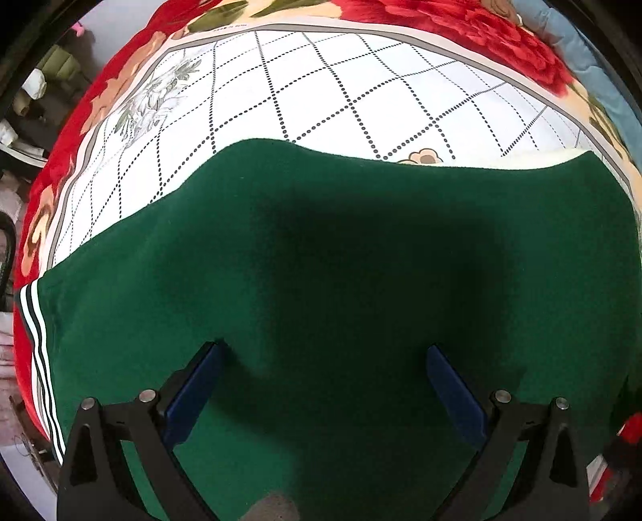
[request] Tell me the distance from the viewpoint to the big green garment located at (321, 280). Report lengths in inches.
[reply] About 4.2 in.
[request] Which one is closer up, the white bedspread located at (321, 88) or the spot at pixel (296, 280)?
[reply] The spot at pixel (296, 280).
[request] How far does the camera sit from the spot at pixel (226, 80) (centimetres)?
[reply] About 17.8 cm.
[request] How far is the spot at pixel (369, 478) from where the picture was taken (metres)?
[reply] About 0.092 m.
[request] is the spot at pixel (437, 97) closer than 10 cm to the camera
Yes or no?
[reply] No.
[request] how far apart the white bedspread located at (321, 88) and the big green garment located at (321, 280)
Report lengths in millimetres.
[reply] About 165 mm.
